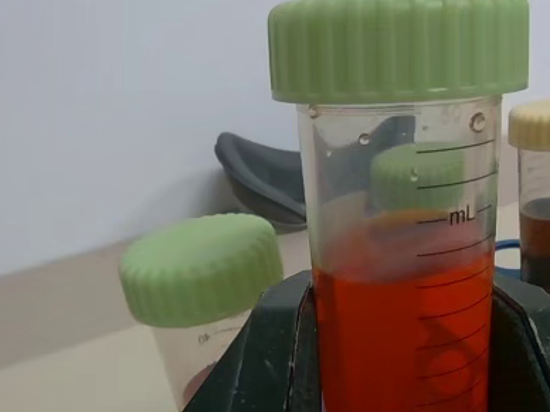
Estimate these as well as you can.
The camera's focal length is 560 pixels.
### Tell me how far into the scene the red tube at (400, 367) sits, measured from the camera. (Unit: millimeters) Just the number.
77

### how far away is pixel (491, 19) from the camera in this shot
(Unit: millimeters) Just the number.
66

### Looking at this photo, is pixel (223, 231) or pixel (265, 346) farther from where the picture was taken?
pixel (223, 231)

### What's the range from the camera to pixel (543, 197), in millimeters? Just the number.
194

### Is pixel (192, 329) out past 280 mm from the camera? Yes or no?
no

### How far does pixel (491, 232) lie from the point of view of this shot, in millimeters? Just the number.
81

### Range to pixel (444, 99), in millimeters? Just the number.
67

